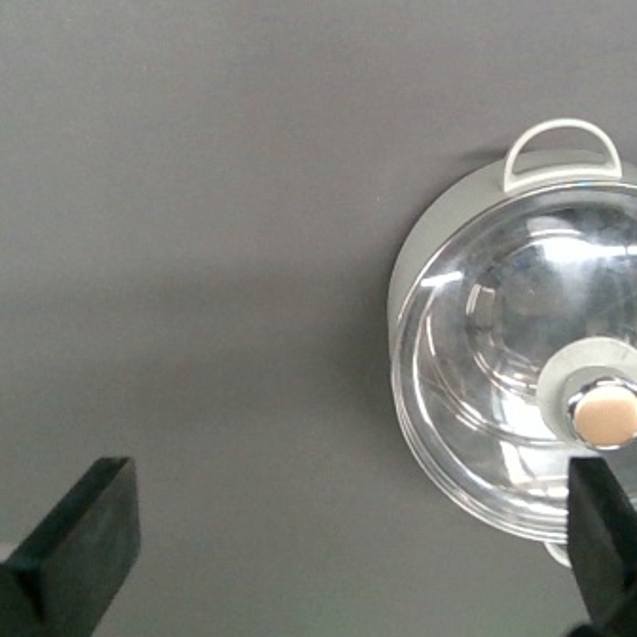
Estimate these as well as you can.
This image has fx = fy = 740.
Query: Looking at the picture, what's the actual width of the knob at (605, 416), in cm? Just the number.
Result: 4.0
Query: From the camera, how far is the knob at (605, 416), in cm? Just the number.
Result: 40.2
